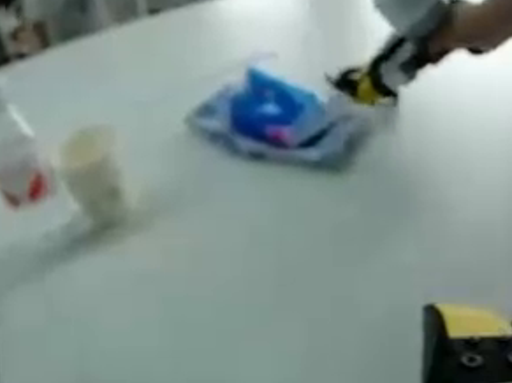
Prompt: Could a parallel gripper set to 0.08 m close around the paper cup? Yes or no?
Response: Yes

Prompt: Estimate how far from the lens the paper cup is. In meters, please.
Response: Approximately 0.313 m

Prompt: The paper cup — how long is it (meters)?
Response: Approximately 0.097 m

